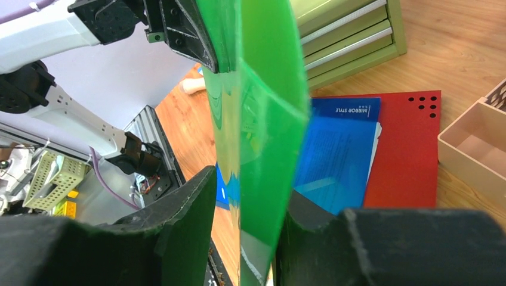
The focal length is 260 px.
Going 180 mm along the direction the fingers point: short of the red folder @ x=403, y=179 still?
no
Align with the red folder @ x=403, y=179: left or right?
right
